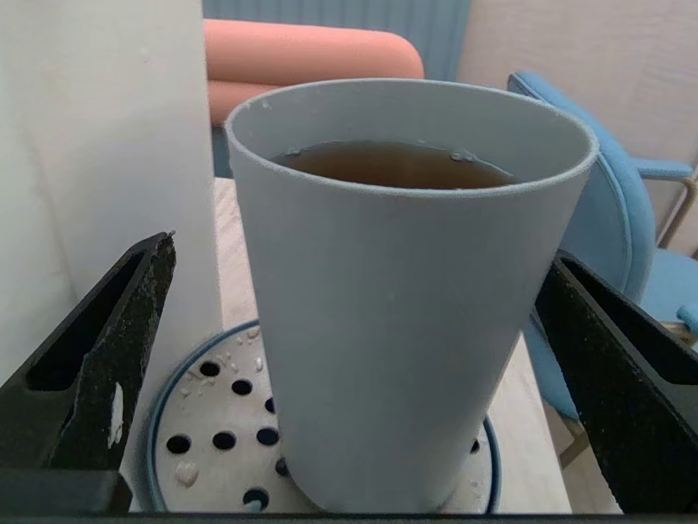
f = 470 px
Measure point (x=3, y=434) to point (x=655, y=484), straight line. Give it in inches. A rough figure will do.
4 inches
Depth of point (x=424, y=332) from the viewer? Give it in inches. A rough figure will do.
4 inches
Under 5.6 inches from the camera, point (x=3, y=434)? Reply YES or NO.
YES
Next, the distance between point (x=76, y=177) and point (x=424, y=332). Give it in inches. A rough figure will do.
4 inches
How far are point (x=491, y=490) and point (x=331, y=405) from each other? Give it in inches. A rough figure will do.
3 inches
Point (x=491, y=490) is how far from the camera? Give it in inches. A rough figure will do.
6 inches
